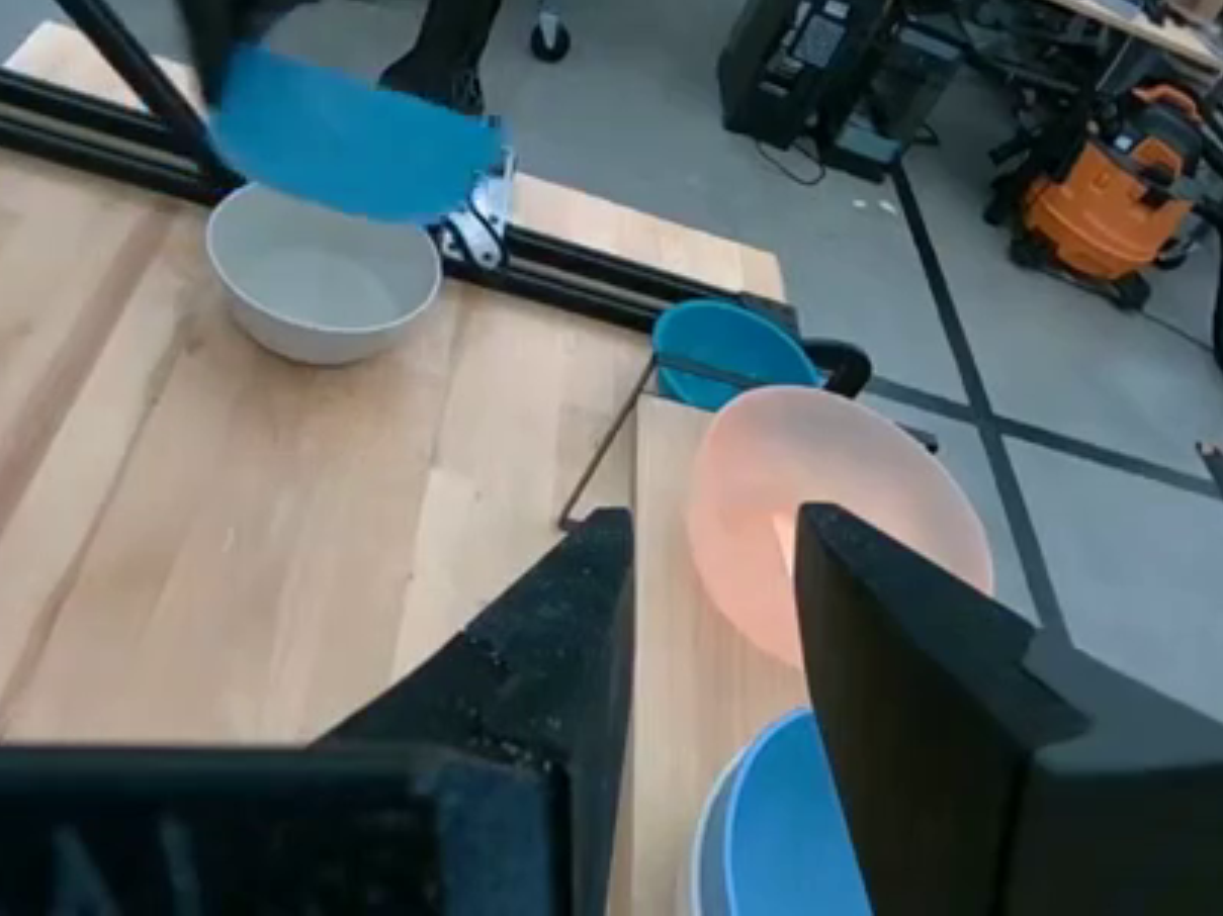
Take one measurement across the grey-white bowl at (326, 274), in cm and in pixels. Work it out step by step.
Real span ~ 16.7 cm
Edges: (204, 254), (427, 313)
Apparent span = sqrt((427 - 204)**2 + (313 - 254)**2) = 231 px
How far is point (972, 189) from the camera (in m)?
3.491
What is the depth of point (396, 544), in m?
0.654
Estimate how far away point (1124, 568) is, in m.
2.322
